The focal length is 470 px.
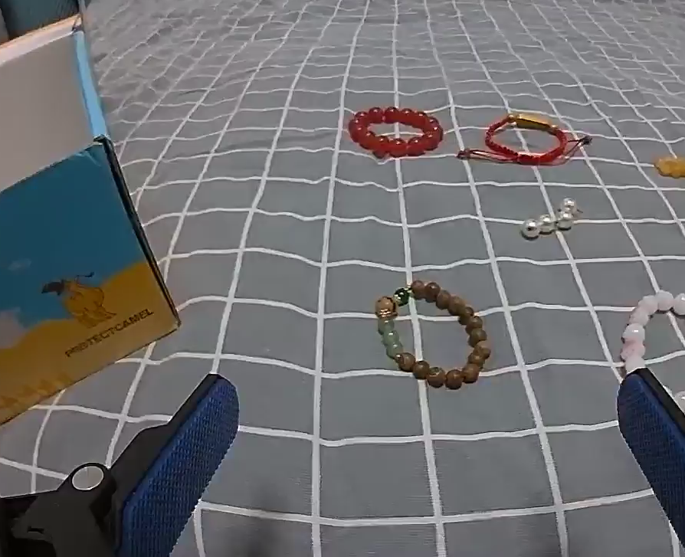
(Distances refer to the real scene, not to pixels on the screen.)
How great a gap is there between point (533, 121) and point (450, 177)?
0.099 metres

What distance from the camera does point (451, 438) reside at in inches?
7.40

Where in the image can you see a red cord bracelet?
[525, 139]

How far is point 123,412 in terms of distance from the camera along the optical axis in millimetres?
206

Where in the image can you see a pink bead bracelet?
(674,346)

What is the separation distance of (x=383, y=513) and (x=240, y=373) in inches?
3.58

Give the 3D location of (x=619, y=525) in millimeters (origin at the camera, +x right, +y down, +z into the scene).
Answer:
(106, 103, 148)

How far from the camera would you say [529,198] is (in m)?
0.293

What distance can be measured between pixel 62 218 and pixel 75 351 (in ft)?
0.252

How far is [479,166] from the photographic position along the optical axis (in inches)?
12.61

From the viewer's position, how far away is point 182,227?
0.293 metres

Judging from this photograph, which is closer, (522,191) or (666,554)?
(666,554)

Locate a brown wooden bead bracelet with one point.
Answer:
[440, 335]

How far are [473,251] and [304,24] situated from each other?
0.514 meters

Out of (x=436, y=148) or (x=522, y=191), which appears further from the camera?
(x=436, y=148)

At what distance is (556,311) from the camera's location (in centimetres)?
23.1

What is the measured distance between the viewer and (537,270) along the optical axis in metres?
0.252

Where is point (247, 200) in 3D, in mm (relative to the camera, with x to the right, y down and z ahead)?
(-63, -51, 305)

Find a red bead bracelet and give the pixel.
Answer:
(396, 130)

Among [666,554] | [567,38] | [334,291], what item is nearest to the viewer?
[666,554]

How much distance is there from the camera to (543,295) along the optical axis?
23.9 centimetres
